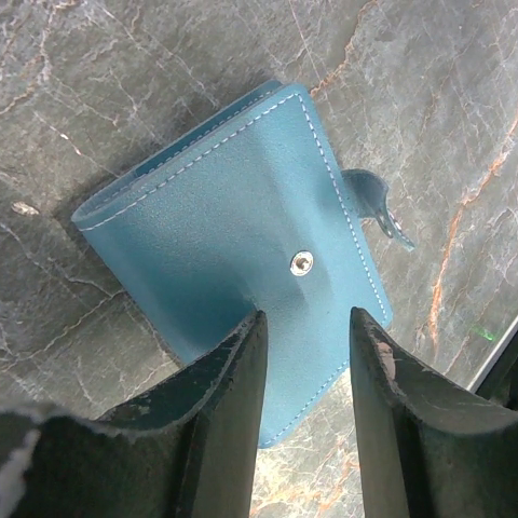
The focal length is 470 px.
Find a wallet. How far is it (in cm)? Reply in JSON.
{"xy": [221, 229], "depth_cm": 13.1}
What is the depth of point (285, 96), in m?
0.133
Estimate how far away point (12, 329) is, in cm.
11.7
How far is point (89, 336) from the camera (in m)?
0.131
